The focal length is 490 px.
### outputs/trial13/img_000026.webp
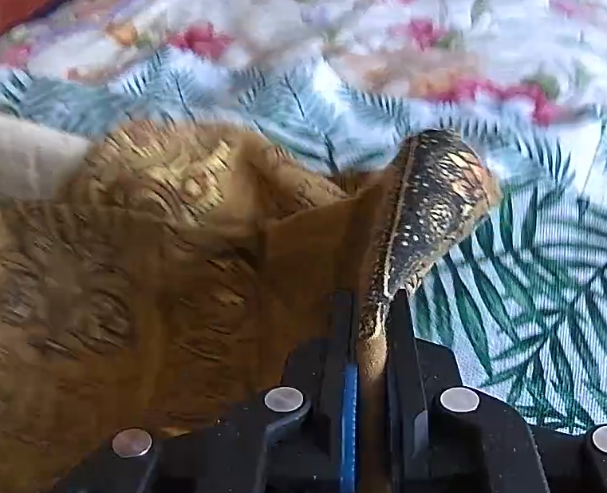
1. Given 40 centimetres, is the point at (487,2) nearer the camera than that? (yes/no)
No
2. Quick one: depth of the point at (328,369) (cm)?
It's about 9.2 centimetres away.
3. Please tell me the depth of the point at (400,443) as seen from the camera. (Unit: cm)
About 7.8 centimetres from the camera.
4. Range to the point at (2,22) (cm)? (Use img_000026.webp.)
Somewhere near 86.4 centimetres.
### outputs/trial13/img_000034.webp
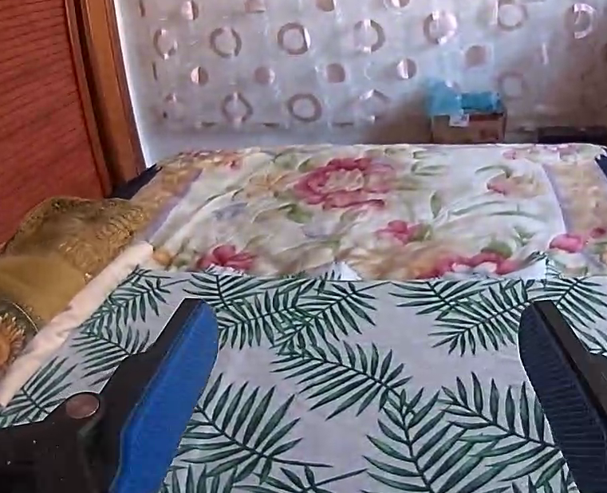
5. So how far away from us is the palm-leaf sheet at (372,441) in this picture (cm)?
The palm-leaf sheet at (372,441) sits about 39.8 centimetres away.
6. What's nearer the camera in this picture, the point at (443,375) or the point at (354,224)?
It looks like the point at (443,375) is nearer.
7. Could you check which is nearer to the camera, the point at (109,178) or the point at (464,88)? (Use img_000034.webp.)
Going with the point at (109,178).
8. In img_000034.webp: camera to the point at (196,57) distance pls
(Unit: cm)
216.1 centimetres, roughly.
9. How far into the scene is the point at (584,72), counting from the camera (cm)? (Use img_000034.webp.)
I'd say 180.7 centimetres.
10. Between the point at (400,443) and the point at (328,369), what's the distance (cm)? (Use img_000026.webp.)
Straight line: 2.0 centimetres.
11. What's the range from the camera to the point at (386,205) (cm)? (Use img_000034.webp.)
Estimated at 123.0 centimetres.
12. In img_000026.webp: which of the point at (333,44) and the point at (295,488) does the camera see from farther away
The point at (333,44) is further.
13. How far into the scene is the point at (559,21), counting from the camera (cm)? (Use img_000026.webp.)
Roughly 64.3 centimetres from the viewpoint.
